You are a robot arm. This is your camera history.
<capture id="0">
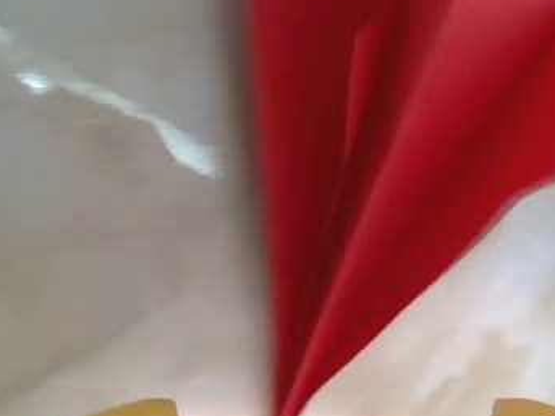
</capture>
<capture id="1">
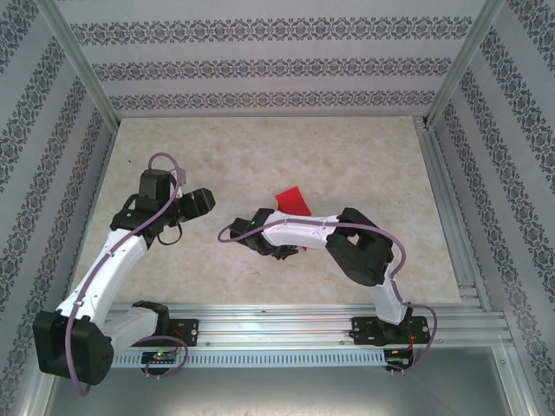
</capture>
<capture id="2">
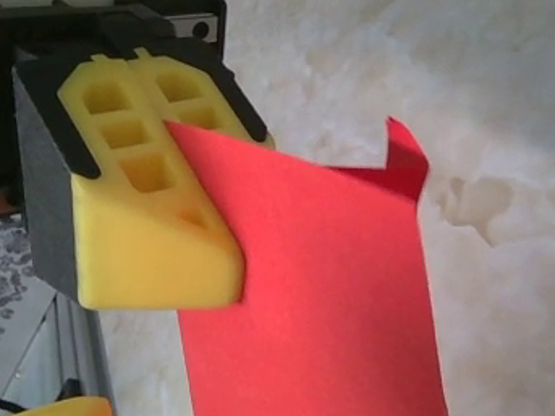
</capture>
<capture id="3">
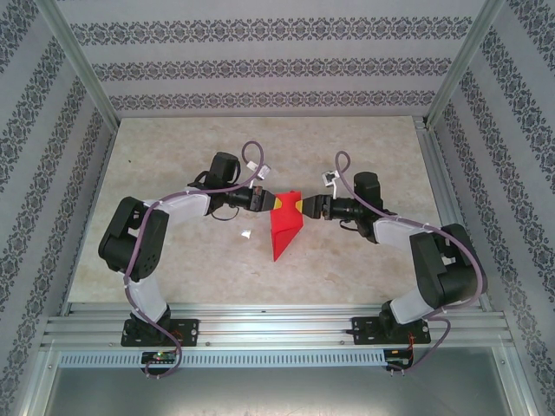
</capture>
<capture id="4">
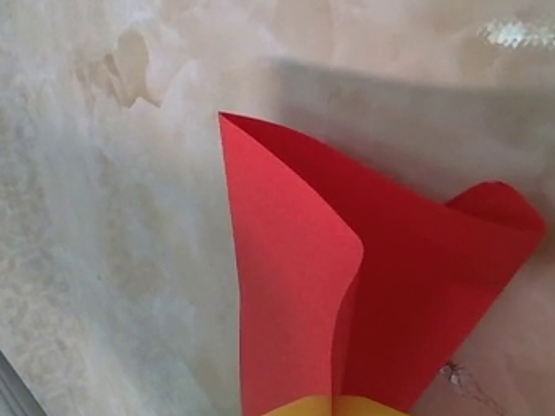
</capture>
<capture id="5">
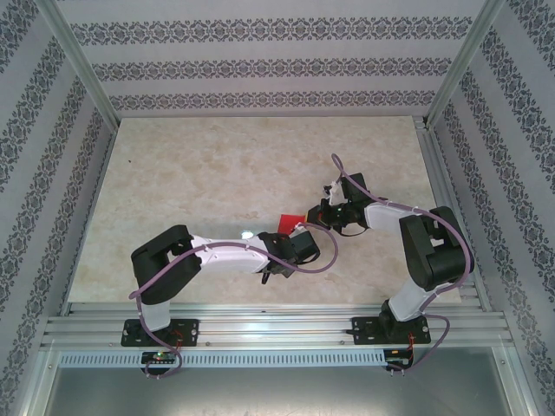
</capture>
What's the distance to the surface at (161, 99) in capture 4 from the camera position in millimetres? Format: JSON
{"value_mm": 214}
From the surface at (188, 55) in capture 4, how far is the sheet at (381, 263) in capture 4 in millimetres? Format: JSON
{"value_mm": 110}
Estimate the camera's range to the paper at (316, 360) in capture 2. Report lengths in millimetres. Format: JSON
{"value_mm": 115}
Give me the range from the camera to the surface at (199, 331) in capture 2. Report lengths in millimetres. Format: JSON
{"value_mm": 149}
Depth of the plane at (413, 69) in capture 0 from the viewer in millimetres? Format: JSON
{"value_mm": 119}
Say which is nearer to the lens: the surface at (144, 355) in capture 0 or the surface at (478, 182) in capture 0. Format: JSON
{"value": "surface at (144, 355) in capture 0"}
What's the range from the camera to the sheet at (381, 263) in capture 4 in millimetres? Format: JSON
{"value_mm": 108}
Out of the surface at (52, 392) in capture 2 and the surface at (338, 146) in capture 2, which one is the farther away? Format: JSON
{"value": "surface at (52, 392) in capture 2"}
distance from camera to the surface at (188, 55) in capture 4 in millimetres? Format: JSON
{"value_mm": 192}
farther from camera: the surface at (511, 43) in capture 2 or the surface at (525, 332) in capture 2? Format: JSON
{"value": "surface at (511, 43) in capture 2"}
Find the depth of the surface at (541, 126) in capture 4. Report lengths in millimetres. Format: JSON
{"value_mm": 101}
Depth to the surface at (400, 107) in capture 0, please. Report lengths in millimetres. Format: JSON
{"value_mm": 120}
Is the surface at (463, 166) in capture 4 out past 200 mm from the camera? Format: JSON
{"value": false}
